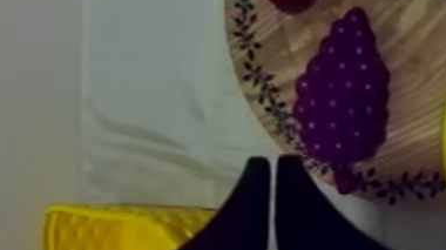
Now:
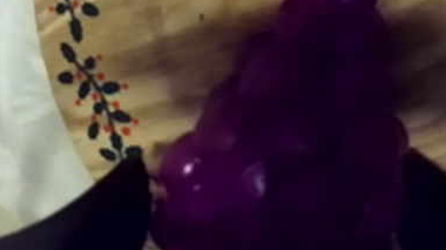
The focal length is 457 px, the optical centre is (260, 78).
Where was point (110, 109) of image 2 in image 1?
[269, 87]
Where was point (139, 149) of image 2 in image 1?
[283, 103]
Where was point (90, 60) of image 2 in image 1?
[259, 67]
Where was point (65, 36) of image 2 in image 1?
[245, 59]
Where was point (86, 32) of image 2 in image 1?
[256, 55]
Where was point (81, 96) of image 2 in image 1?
[255, 84]
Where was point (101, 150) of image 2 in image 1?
[265, 108]
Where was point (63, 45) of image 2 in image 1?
[245, 63]
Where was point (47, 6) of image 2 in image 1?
[236, 46]
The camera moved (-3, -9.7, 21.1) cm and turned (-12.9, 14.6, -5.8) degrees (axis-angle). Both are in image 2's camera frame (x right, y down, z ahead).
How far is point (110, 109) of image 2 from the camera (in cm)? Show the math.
In image 1: (269, 87)
Lens distortion: too large to triangulate
Depth by eye ≈ 17.0 cm
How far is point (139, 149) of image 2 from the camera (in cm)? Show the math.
In image 1: (283, 103)
Lens distortion: too large to triangulate
Depth by eye ≈ 17.0 cm
